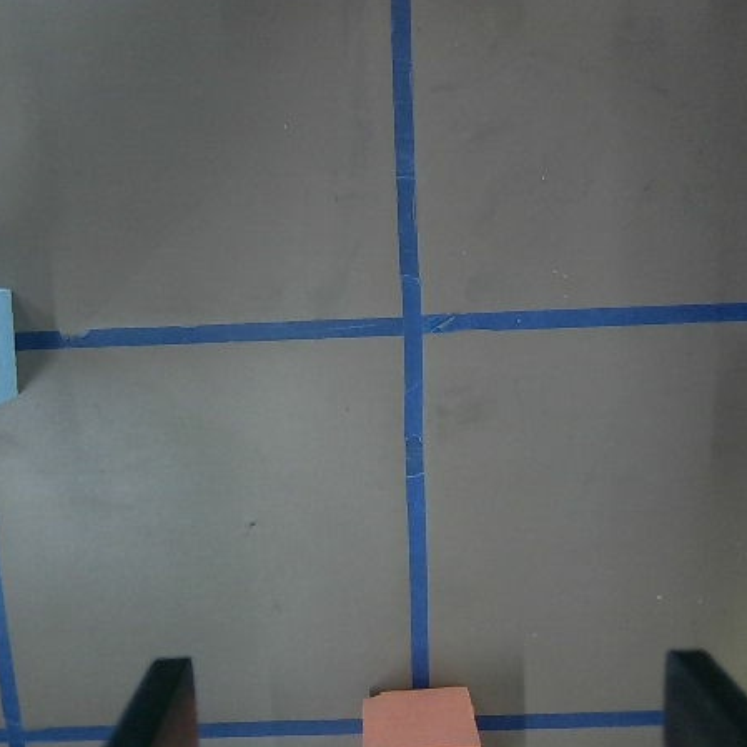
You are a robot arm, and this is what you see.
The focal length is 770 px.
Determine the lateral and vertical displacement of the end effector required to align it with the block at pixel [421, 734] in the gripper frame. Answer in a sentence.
Aligning the claw with the block at pixel [421, 734] in the tool frame takes 1.6 cm right and 15.0 cm down.
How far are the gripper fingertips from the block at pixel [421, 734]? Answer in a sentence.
Right now, the block at pixel [421, 734] is 28.0 cm from the gripper tips.
